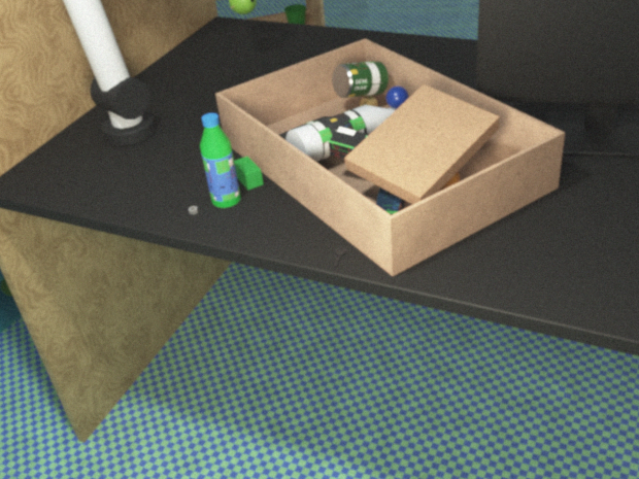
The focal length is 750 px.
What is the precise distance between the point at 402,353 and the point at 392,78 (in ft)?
2.947

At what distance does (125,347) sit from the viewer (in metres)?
2.197

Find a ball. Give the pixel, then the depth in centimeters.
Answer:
(397, 97), 157.0 centimeters

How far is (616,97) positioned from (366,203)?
0.618 meters

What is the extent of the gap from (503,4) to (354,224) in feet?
1.726

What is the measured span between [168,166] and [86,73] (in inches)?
16.07

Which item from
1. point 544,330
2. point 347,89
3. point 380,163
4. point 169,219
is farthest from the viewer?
point 347,89

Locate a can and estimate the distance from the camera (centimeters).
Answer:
[360, 79], 163.9 centimeters

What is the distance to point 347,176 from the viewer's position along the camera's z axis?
1.517 metres

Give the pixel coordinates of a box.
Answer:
(248,173)

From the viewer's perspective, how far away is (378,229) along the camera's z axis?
1240mm

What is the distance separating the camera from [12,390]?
2288 millimetres

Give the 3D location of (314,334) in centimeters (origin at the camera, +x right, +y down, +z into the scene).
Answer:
(-1.5, 29.8, 236.4)

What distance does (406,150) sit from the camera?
1.366 meters

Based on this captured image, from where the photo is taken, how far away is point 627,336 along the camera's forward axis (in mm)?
1113

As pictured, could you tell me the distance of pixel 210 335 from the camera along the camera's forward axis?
2.403 meters

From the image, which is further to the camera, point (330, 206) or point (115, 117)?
point (115, 117)

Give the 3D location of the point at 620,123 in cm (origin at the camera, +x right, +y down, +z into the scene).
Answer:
(63.2, -24.4, 157.3)

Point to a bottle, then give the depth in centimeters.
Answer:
[219,163], 141.3 centimeters

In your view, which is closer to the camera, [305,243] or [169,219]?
[305,243]

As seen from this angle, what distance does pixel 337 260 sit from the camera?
51.57 inches
